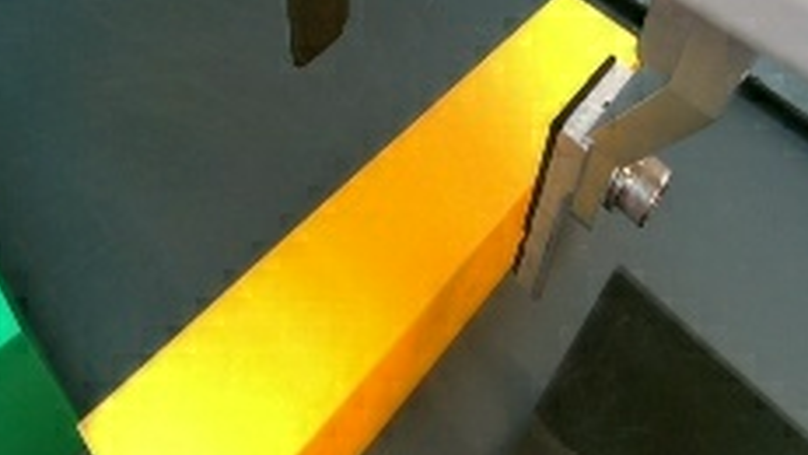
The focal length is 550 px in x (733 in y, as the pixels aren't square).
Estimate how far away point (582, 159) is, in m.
0.11
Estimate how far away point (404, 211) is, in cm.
15.4
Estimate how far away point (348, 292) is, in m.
0.14
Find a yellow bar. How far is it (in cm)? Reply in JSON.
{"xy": [222, 449], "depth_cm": 11.8}
